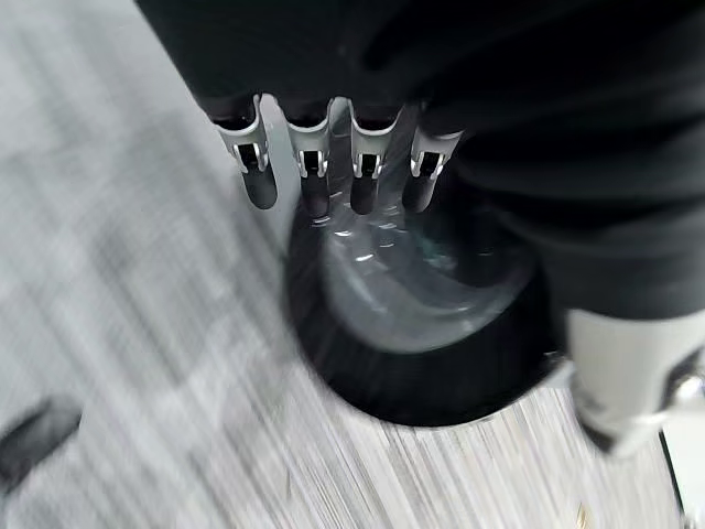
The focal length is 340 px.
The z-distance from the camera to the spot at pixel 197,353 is 61.9 cm.
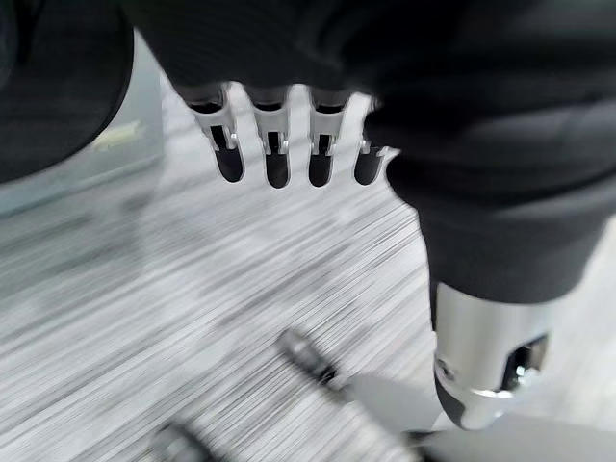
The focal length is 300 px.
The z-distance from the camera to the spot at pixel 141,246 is 55.1 cm.
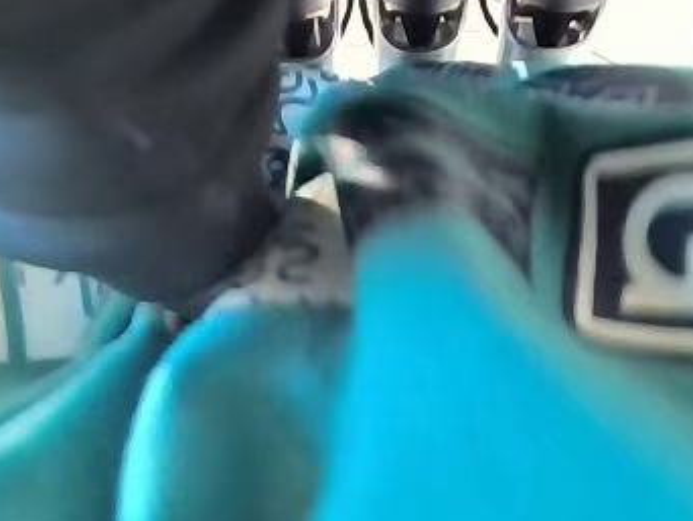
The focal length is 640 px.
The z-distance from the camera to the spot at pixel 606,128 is 8.9 cm.
